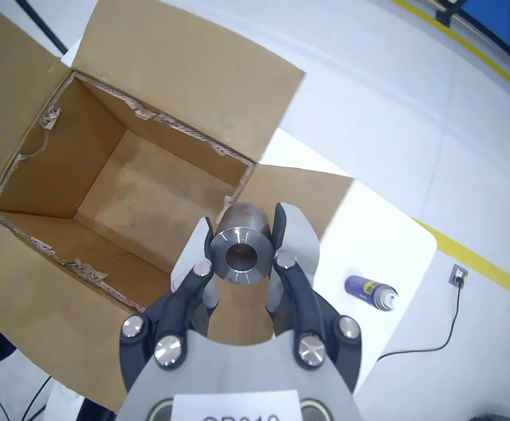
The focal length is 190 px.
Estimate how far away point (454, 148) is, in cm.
112.3
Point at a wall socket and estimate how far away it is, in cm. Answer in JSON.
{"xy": [457, 272], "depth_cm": 99.5}
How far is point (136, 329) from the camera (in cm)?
6.8
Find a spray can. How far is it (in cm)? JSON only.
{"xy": [377, 294], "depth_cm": 30.6}
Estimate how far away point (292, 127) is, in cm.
109.4
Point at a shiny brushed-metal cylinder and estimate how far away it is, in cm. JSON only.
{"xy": [241, 244], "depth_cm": 10.3}
